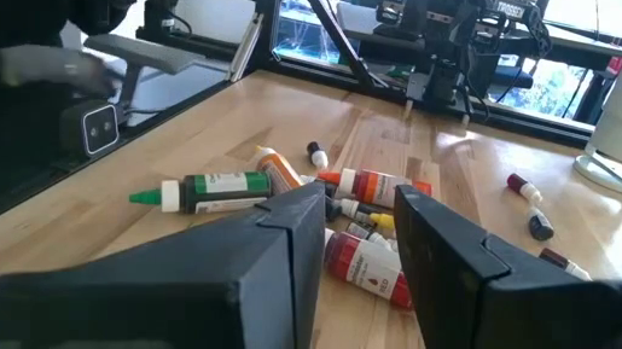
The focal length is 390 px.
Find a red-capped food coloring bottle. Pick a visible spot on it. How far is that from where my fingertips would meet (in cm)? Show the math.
Where the fingertips would meet: pixel (365, 199), depth ≈ 10.9 cm
Red-capped food coloring bottle: pixel (361, 263), depth ≈ 29.9 cm
Forward = object depth - fingertip depth = 29.9 - 10.9 = 19.0 cm
Right of the fingertips ≈ 1.6 cm
Down from the fingertips ≈ 8.2 cm
Total distance = √(forward² + right² + down²) = √(19.0² + 1.6² + 8.2²) = 20.8 cm
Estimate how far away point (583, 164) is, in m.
0.607
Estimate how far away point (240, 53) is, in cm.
71.1
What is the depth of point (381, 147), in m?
0.556
